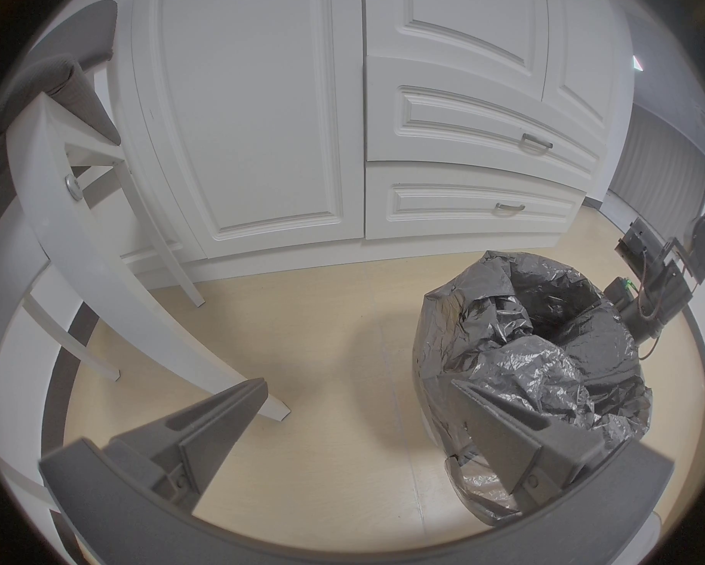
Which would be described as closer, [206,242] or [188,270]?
[206,242]

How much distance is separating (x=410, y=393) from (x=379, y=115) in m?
0.48

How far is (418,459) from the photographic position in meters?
0.23

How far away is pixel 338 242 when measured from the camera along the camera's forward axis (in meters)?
0.48

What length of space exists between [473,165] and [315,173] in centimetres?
33.3

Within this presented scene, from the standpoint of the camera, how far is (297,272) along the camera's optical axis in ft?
1.70

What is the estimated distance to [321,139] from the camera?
0.987ft

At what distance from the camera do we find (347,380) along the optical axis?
33.0 cm

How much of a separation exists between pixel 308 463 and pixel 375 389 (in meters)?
0.17

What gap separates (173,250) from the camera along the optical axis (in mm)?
404

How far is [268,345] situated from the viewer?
14.86 inches

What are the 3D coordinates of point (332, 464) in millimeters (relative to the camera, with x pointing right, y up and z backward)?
(-31, -277, -235)

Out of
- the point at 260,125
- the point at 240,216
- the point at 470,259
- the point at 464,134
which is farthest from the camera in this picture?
the point at 470,259

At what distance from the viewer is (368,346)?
373 mm

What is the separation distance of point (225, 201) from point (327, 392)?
419 mm

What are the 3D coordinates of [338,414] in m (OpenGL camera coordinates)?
(-0.023, -0.217, -0.289)

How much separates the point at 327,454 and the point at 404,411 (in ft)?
0.47

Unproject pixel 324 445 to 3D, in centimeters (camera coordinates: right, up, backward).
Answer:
(-4.4, -25.5, -25.5)

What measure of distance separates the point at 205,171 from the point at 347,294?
1.304 ft

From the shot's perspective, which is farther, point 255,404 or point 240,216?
point 240,216

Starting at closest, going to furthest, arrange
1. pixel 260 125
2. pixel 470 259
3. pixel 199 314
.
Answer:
pixel 260 125, pixel 199 314, pixel 470 259

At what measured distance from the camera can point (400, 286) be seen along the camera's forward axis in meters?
0.48

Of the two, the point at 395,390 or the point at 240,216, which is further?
the point at 240,216
